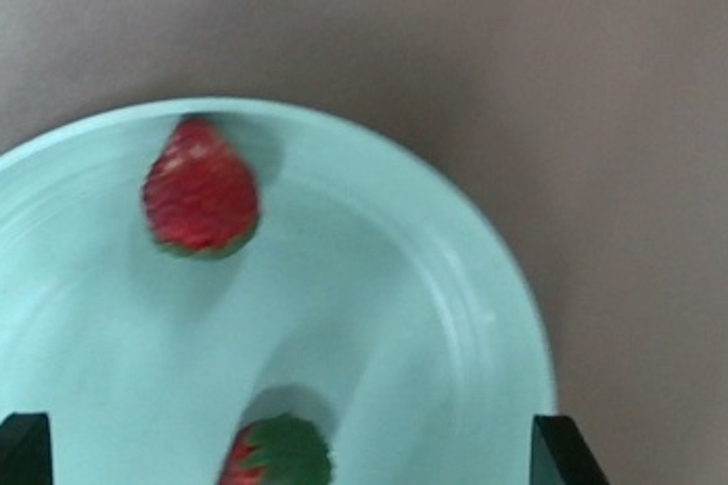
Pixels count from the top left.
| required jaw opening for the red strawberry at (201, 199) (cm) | 3.0 |
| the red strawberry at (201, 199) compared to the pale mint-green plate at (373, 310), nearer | red strawberry |
